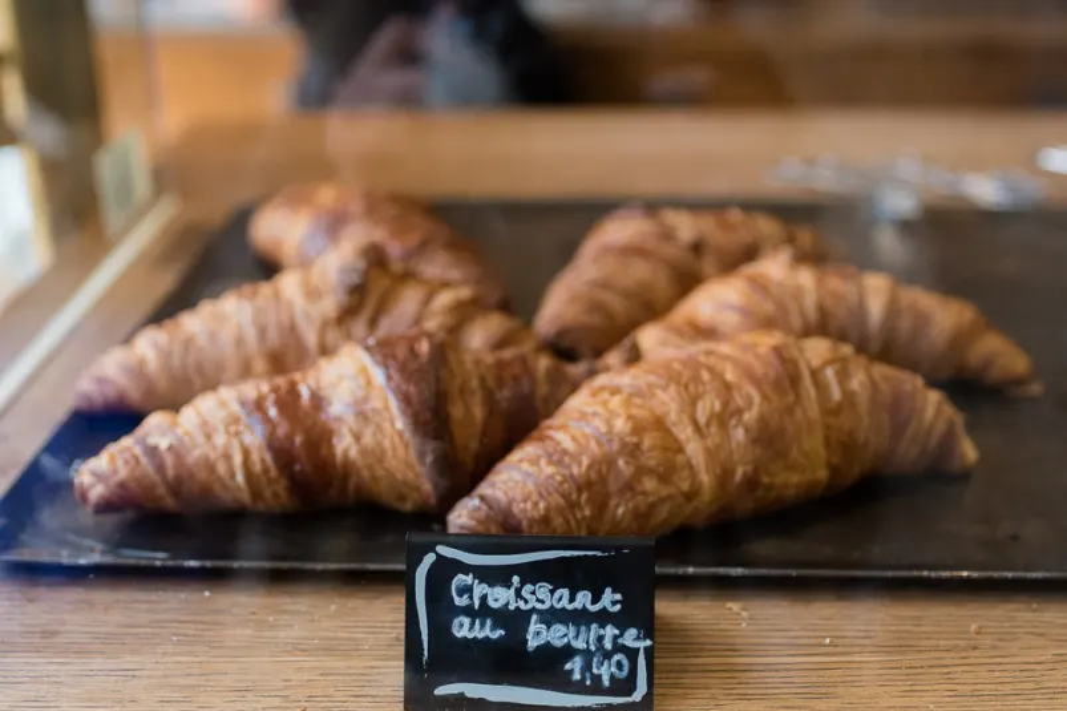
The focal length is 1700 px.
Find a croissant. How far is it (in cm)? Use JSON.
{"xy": [715, 440], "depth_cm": 47.9}
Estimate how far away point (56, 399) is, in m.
0.58
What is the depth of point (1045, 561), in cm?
47.3
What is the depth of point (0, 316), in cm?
64.1
